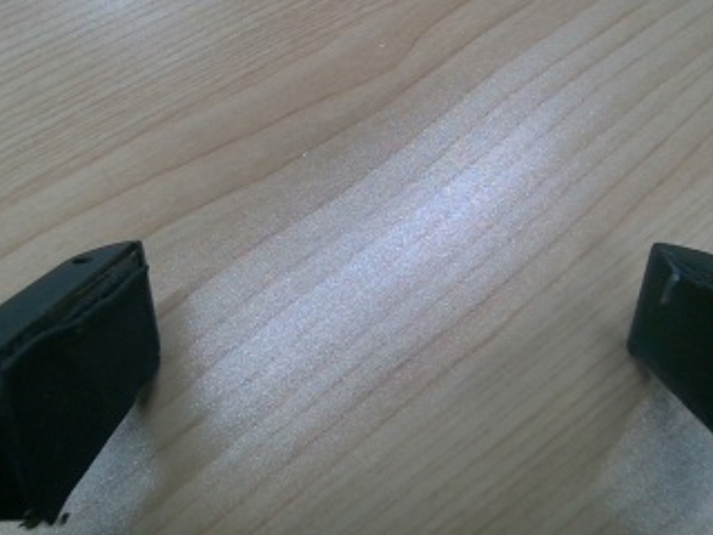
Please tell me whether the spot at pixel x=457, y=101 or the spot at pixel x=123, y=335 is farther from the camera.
spot at pixel x=457, y=101

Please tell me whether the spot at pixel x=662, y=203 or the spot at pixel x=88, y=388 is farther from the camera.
spot at pixel x=662, y=203

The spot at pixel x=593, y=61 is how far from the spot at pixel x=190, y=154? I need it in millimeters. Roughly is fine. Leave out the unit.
119

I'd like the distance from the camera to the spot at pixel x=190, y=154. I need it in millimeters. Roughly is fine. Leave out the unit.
132

